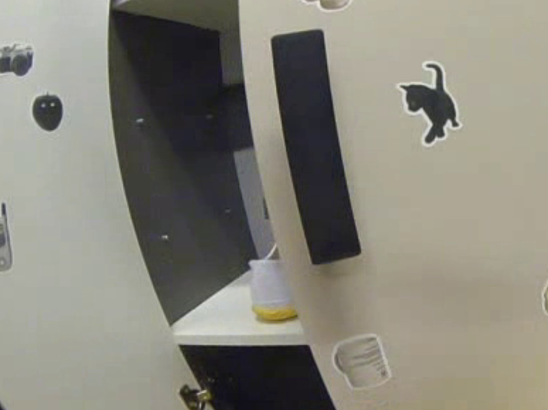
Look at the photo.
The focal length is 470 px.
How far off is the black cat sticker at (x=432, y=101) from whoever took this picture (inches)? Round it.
11

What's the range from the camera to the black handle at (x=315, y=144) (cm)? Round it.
28

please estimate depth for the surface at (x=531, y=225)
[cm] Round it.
30

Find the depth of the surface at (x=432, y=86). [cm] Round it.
29

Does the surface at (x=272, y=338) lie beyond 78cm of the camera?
no

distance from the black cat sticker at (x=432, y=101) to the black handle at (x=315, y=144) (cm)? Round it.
9

